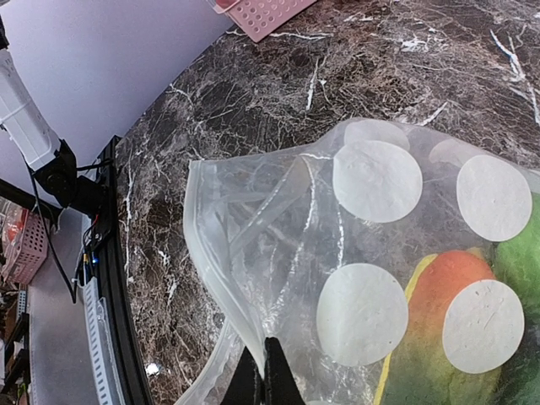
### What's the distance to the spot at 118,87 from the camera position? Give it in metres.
Roughly 0.551 metres from the viewpoint.

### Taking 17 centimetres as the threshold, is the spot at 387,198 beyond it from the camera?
yes

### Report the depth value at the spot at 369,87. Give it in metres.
Estimated at 0.263 metres.

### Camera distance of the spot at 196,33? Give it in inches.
About 21.0 inches.

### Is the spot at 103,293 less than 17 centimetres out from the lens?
no

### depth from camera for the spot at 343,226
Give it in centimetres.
Looks like 23.7 centimetres.

